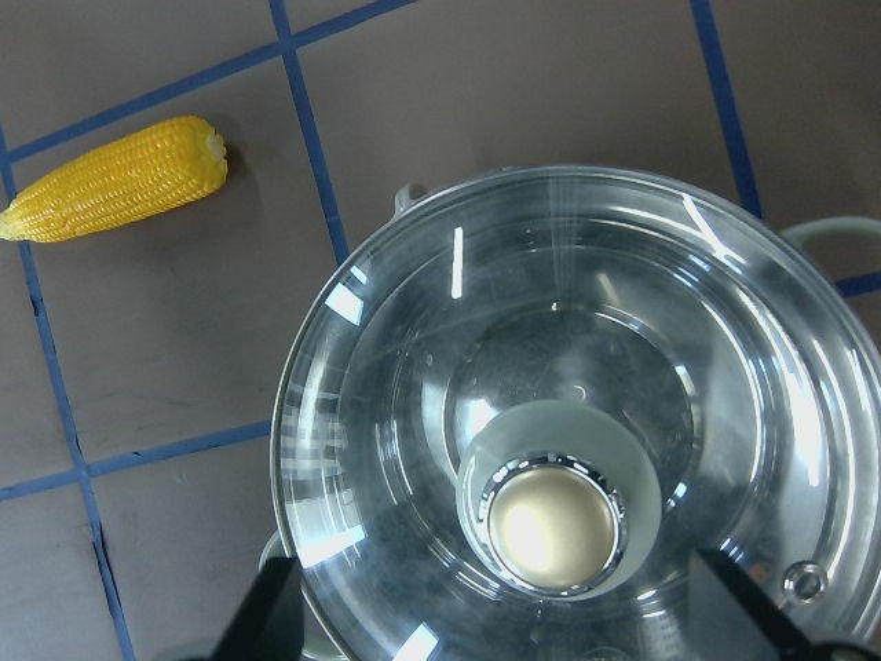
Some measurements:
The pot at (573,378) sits 18.9 cm from the gripper's fingertips.
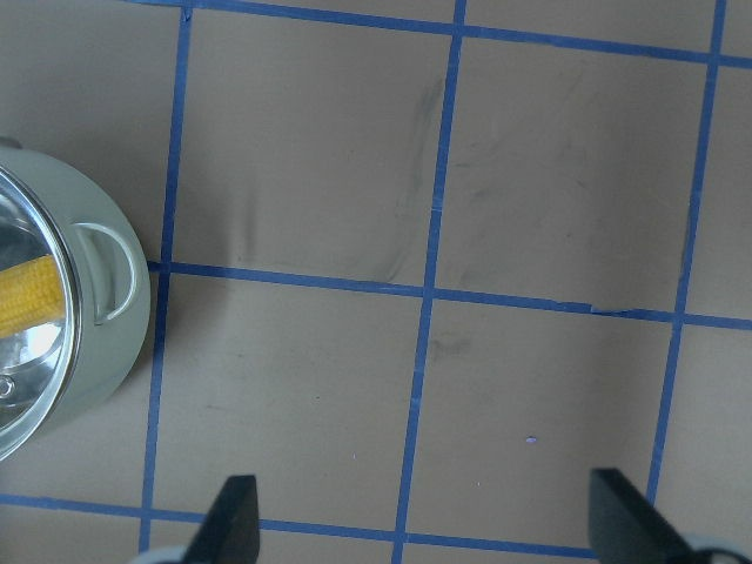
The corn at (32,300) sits 36.7 cm from the gripper's fingertips.
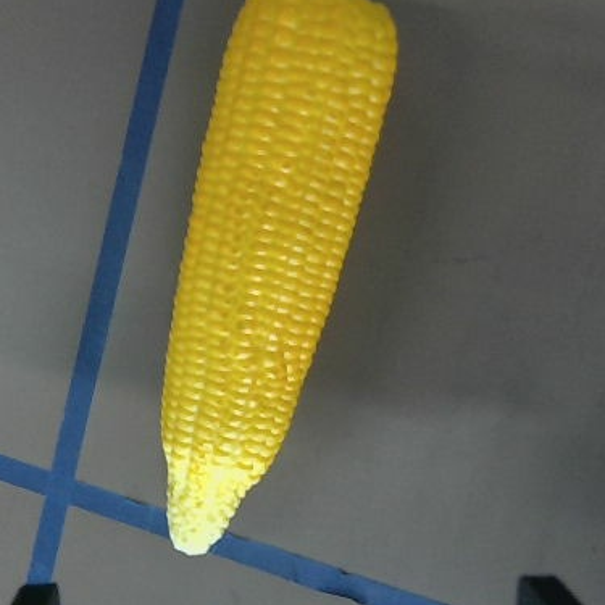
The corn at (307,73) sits 13.9 cm from the gripper's fingertips.
